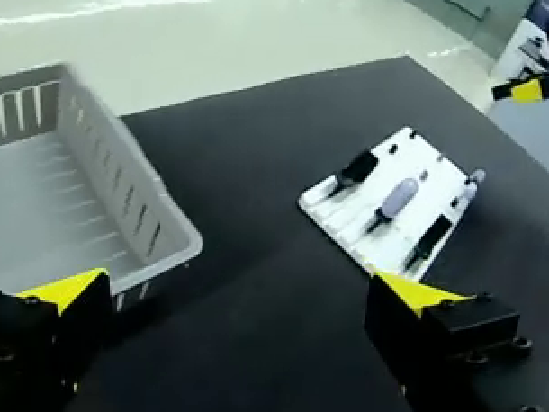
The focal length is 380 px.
distance from camera to pixel (321, 29)? [m] Format: JSON
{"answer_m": 2.70}
i need the depth for pixel (211, 299)
[m] Format: JSON
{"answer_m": 0.30}
From where this photo was taken, how far away is pixel (395, 216)? [m] Format: JSON
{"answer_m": 0.44}
Give me the range from the camera to pixel (180, 362). [m] Format: JSON
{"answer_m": 0.25}
Which is more close to camera, pixel (152, 65) or pixel (483, 65)? Format: JSON
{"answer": "pixel (152, 65)"}
What's the z-distance of pixel (297, 6) from the camera? [m] Format: JSON
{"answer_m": 2.93}
How far do you reckon pixel (395, 216) is from pixel (321, 29)? [m] Format: JSON
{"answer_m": 2.66}
